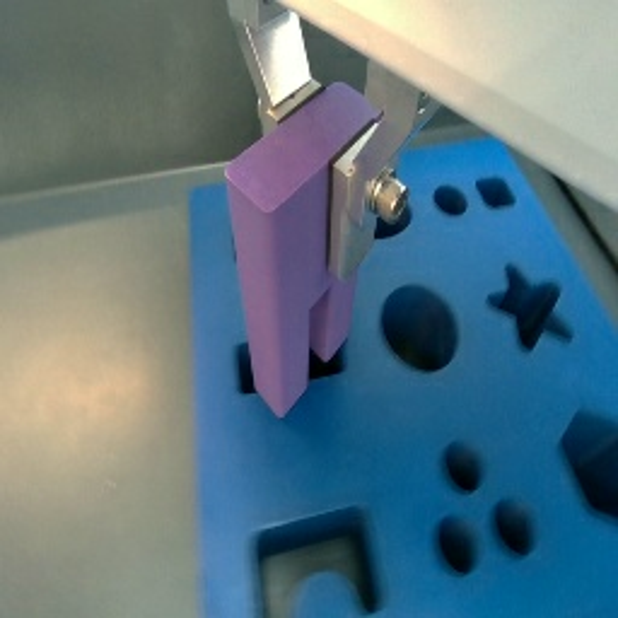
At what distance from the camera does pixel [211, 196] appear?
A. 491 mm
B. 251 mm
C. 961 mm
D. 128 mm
B. 251 mm
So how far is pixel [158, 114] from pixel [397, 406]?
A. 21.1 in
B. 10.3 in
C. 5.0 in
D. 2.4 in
B. 10.3 in
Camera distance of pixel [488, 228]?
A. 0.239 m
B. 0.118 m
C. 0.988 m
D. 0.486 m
A. 0.239 m
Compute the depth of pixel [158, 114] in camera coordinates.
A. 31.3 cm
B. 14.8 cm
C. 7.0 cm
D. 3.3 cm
A. 31.3 cm
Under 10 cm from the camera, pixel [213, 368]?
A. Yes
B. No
B. No
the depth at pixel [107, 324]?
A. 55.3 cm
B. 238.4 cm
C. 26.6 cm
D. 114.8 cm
C. 26.6 cm
